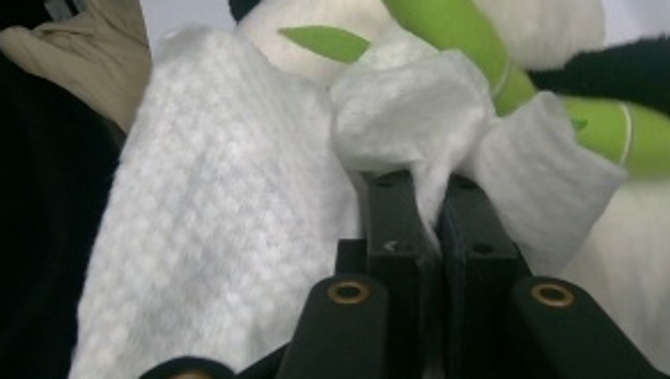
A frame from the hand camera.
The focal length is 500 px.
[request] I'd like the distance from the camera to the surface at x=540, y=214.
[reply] About 3.8 inches.
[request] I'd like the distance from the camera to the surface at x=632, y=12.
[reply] About 9.6 inches.
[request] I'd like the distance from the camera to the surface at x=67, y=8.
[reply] About 44.4 inches.
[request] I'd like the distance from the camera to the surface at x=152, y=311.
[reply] About 3.9 inches.
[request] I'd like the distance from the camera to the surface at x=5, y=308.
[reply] About 11.4 inches.
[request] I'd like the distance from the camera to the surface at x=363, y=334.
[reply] About 2.4 inches.
